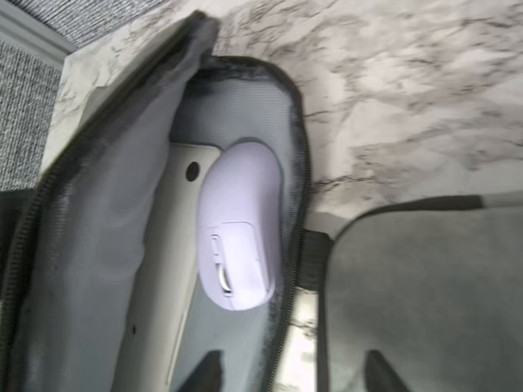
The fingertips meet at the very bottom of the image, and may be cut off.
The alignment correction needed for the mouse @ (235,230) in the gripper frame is 3.7 centimetres to the left and 0.9 centimetres up.
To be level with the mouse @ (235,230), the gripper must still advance 7.9 centimetres.
